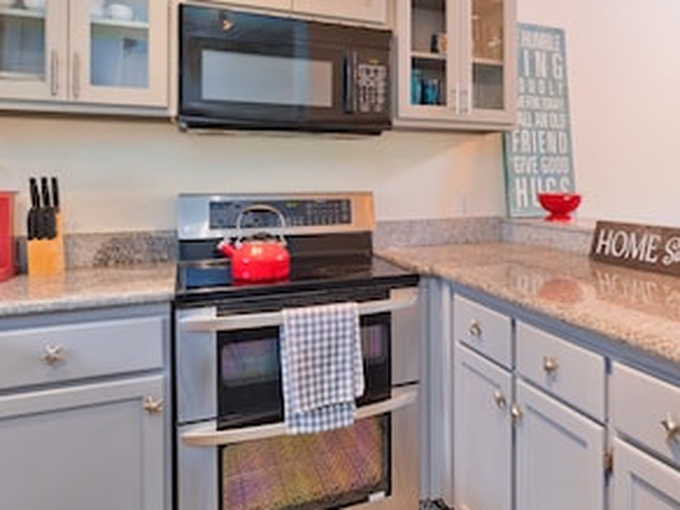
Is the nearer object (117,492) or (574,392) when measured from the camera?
(574,392)

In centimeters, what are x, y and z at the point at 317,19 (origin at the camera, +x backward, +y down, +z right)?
(-225, -85, -7)

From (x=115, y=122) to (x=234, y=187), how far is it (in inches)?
18.0

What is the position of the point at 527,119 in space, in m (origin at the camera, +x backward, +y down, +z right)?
(-2.84, -0.65, 0.91)

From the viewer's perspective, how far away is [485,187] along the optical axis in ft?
9.38

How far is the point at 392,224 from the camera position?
8.98 ft

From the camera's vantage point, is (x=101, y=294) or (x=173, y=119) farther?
(x=173, y=119)

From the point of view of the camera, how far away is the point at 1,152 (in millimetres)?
2409

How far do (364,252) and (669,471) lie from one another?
1.63m

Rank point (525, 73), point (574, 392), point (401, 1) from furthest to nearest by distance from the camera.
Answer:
point (525, 73)
point (401, 1)
point (574, 392)

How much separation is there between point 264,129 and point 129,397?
92 cm

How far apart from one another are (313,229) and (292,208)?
114 mm

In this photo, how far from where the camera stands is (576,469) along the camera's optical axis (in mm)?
1371

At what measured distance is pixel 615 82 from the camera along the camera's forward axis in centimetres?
305

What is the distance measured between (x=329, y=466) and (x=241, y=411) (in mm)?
354

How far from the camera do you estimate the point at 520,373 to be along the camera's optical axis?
1599 mm

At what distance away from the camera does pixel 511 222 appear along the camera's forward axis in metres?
2.74

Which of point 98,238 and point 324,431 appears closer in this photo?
point 324,431

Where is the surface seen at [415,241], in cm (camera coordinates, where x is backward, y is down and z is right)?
(-276, -7, 35)

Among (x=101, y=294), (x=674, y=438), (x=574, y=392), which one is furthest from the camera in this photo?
(x=101, y=294)

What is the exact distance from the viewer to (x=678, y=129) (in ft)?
10.5

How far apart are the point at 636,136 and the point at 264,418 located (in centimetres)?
242

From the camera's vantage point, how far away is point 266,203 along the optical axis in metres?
2.47
